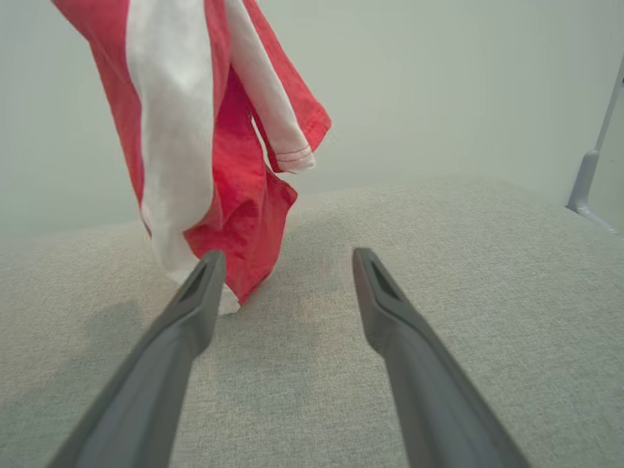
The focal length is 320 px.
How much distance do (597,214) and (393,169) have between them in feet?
2.011

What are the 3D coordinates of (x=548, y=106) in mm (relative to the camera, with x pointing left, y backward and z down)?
(-581, -837, -314)

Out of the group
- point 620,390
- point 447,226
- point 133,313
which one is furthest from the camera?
point 447,226

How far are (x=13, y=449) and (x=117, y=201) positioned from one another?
693mm

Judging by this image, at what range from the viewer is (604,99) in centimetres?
84.9

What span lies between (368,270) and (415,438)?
1.75 inches

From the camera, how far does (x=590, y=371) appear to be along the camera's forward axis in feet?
0.716

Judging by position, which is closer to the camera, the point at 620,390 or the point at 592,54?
the point at 620,390

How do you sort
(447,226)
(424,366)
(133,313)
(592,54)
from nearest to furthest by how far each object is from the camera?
(424,366) → (133,313) → (447,226) → (592,54)

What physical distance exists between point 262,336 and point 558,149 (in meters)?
0.991

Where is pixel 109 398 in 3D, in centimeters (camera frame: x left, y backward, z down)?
(3.8, -5.6, 3.1)

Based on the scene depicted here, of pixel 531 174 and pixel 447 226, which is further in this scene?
pixel 531 174

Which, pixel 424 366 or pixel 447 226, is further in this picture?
pixel 447 226

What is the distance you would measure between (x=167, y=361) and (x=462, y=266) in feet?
0.986

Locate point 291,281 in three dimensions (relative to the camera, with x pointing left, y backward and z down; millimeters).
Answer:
(20, -307, 46)

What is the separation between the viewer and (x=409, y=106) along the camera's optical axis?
0.783m

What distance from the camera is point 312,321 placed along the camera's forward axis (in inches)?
10.39

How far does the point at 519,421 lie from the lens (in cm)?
19.4

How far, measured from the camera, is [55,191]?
28.66 inches

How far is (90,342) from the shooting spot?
25.3 cm

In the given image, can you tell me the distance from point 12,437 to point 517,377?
1.116 ft

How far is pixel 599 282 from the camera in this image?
28.9 centimetres

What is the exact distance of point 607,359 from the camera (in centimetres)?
22.4
